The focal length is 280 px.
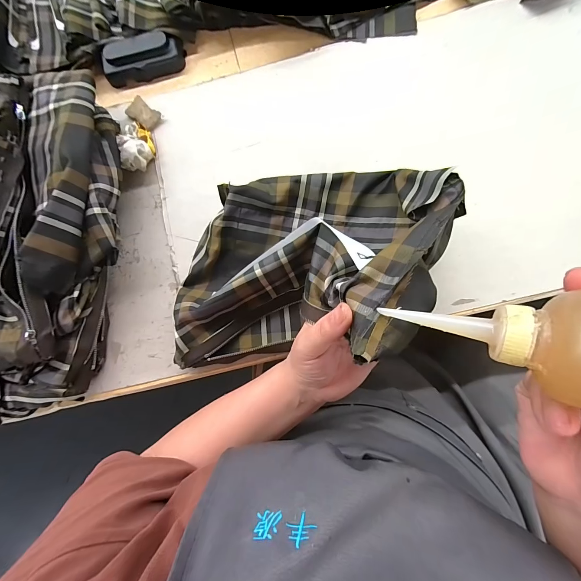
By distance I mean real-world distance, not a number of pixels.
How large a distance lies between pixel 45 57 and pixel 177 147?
22.8 centimetres

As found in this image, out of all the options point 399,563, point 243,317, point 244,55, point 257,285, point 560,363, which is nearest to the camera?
point 560,363

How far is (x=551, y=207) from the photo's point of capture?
0.322 metres

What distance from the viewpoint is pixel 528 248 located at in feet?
1.066

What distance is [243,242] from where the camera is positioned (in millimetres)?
320

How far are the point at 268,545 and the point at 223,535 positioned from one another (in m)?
0.029

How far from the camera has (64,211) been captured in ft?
0.910

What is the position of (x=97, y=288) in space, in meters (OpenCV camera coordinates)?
(-0.218, -0.002, 0.319)

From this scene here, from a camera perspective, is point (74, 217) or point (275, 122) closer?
point (74, 217)

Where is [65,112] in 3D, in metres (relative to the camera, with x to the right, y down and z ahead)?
(-0.238, -0.188, 0.300)

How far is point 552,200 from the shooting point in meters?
0.324

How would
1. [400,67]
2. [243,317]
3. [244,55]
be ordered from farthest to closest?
[244,55] > [400,67] > [243,317]

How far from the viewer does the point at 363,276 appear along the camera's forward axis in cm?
19.4

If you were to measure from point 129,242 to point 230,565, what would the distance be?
335 millimetres

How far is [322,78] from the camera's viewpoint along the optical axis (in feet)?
1.160

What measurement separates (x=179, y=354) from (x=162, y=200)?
198 mm

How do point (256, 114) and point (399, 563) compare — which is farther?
point (256, 114)

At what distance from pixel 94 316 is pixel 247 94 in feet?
1.092

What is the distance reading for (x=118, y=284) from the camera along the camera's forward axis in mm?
348

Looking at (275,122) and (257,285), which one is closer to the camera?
(257,285)

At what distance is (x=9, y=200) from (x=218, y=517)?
0.369 m

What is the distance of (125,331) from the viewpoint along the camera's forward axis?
0.337 meters

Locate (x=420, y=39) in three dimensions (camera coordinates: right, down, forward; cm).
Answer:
(16.4, -31.7, 35.8)
